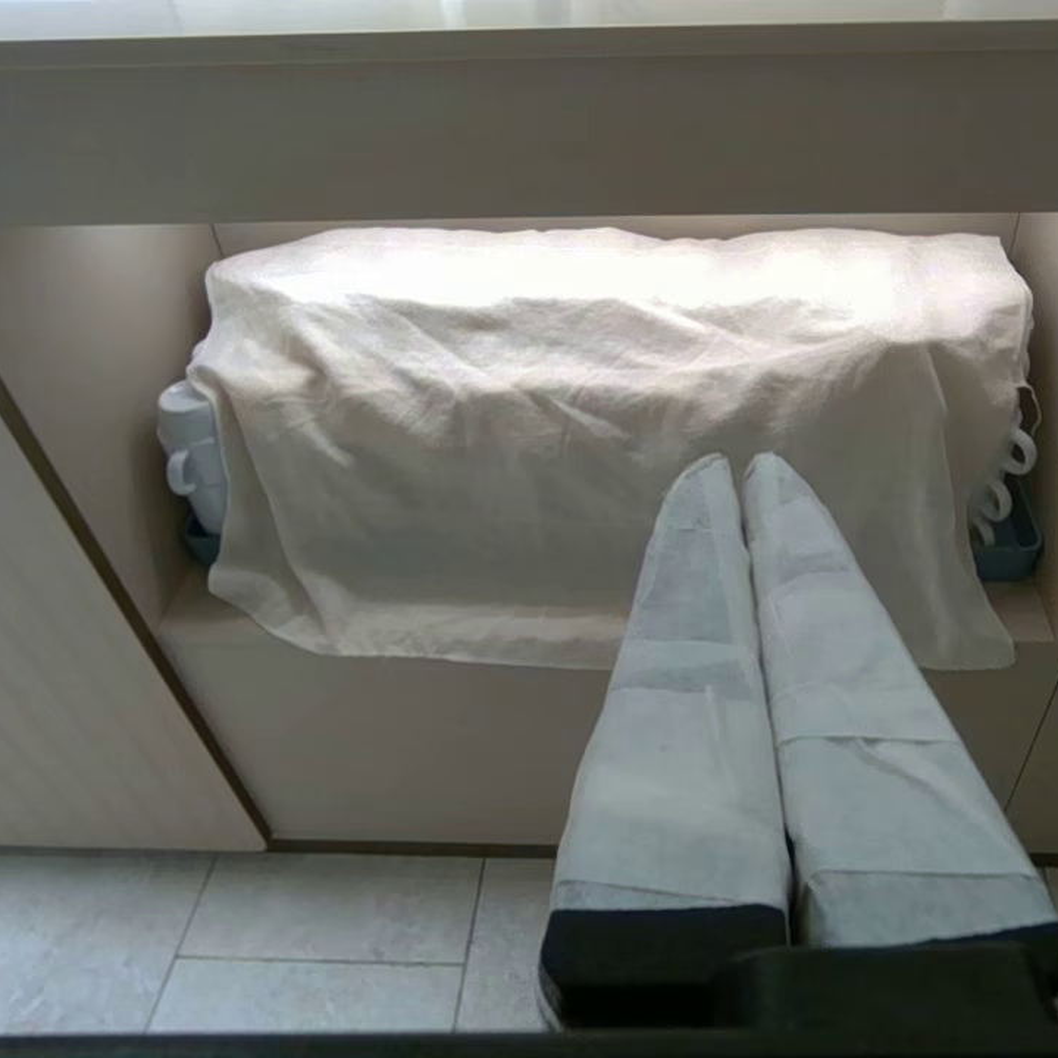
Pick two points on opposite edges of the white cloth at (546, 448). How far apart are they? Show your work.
Real span ~ 67.4 cm
Opposite edges: (224, 448), (1007, 448)
Span in pixels = 1007 - 224 = 783 px
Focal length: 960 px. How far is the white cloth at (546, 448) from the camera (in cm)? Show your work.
Depth = focal length * real span / span in pixels = 960 * 67.4 / 783 = 82.6 cm
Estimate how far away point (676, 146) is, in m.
0.539
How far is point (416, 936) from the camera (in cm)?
107.4
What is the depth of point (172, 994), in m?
1.039
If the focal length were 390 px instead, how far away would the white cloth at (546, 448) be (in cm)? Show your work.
Depth = focal length * real span / span in pixels = 390 * 67.4 / 783 = 33.6 cm
